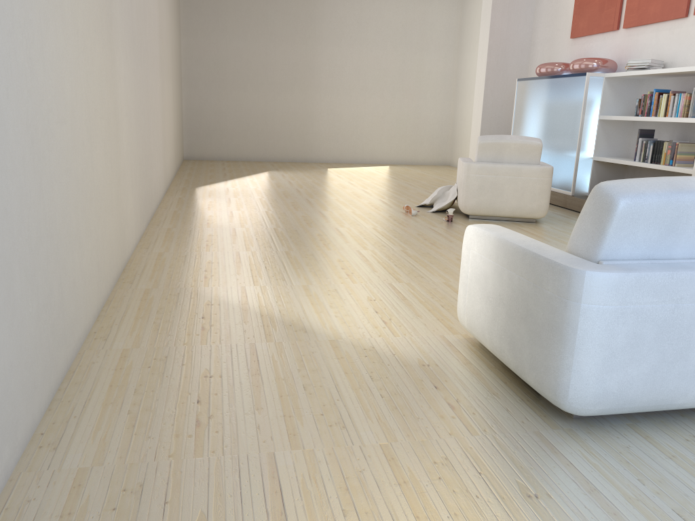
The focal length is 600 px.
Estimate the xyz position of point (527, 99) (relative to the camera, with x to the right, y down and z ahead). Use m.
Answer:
(2.41, -2.17, 8.09)

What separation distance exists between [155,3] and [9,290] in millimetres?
5362

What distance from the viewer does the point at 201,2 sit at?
429 inches

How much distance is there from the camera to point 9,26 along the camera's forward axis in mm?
1733

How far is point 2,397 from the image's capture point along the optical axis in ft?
5.36

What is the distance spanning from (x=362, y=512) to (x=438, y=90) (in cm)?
1153

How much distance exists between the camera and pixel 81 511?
1.55m

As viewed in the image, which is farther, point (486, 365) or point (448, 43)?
point (448, 43)

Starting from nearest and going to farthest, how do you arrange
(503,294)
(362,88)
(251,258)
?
(503,294)
(251,258)
(362,88)

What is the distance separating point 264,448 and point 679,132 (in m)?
6.15

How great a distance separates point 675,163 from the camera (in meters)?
5.87

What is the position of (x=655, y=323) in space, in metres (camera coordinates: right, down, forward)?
(1.01, 0.21, 1.98)

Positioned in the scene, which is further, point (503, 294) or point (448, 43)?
point (448, 43)

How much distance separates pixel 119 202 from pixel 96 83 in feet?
2.84

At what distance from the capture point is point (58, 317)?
222 cm

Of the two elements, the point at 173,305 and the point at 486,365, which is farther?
the point at 173,305

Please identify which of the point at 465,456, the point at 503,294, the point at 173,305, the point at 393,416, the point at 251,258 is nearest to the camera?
the point at 465,456

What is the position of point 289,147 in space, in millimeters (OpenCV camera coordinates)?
(-1144, -2227, 11864)

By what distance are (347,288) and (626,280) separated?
1.91 m

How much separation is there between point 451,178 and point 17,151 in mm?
8760

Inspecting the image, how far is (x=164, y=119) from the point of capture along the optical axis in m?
7.11

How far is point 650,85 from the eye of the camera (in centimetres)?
675

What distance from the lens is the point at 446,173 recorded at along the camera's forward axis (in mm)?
10958
